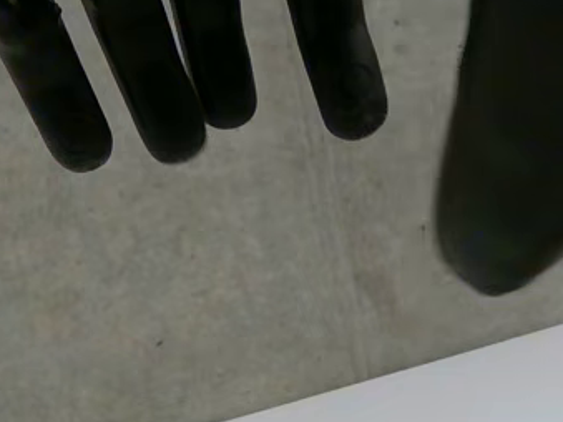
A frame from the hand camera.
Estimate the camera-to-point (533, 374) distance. 65.6 centimetres.
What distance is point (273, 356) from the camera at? 70.9 centimetres.
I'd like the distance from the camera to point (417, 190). 72.5 centimetres.
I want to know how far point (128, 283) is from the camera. 67.5 centimetres.
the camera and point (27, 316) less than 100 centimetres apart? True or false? True.
